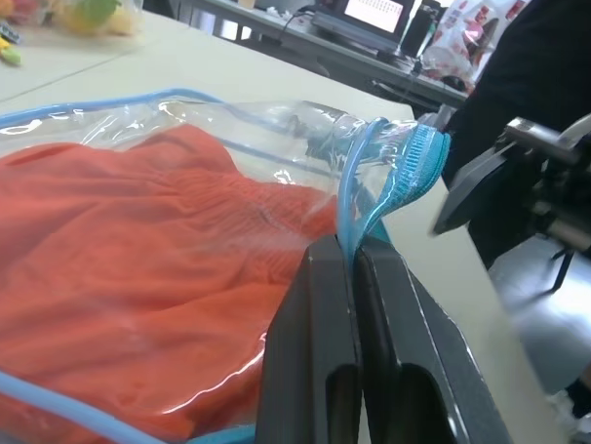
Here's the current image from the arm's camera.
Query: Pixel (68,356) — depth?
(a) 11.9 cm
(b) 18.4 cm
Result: (a)
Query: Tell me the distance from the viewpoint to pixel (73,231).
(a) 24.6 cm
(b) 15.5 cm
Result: (b)
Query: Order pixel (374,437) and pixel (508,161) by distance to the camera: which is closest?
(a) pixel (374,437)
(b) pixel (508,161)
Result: (a)
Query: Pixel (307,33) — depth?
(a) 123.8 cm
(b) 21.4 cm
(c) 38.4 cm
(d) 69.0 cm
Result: (a)
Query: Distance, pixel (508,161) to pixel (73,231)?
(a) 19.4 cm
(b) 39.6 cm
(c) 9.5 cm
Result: (a)
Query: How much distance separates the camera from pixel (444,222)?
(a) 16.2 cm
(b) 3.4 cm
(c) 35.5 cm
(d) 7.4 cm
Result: (a)
